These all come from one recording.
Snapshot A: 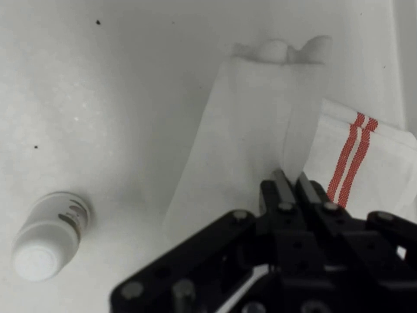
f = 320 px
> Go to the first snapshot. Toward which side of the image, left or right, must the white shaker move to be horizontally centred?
Right.
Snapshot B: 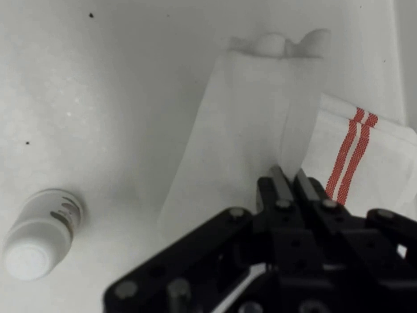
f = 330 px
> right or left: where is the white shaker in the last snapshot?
Left.
